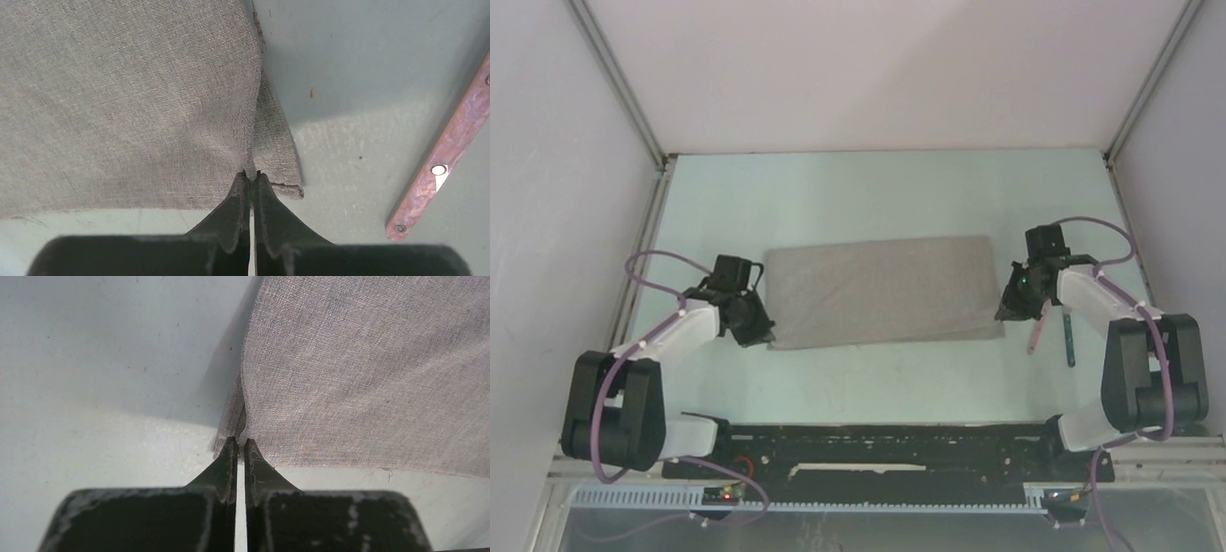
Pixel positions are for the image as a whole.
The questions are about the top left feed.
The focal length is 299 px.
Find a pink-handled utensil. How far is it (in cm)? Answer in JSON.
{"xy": [468, 114], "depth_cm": 12.1}
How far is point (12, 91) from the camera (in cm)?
20.3
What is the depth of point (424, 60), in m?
0.123
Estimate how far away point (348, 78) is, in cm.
13.7
